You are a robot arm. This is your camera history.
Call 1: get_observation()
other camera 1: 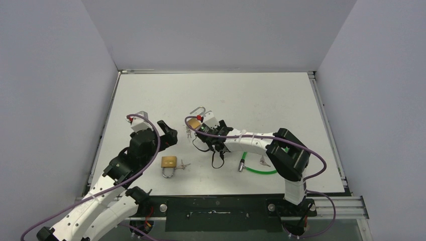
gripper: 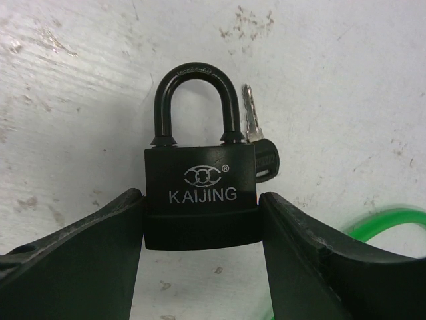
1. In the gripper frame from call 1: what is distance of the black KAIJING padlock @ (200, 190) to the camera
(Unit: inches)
5.1 in.
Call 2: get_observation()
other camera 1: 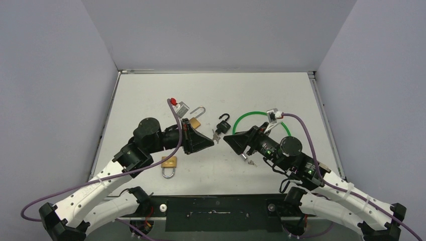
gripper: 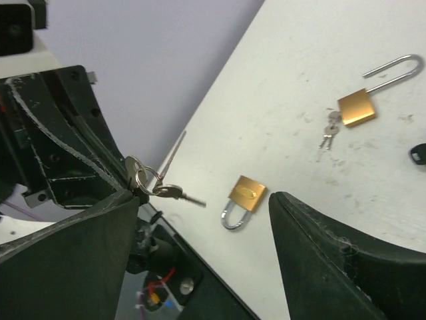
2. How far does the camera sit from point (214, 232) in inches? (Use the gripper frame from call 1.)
5.1 in.
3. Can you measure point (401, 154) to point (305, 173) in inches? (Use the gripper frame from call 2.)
5.4 in.
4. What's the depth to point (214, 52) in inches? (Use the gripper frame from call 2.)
33.2 in.
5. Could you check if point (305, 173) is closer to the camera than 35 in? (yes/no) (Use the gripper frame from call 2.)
Yes.
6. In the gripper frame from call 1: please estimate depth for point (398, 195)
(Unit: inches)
10.0 in.
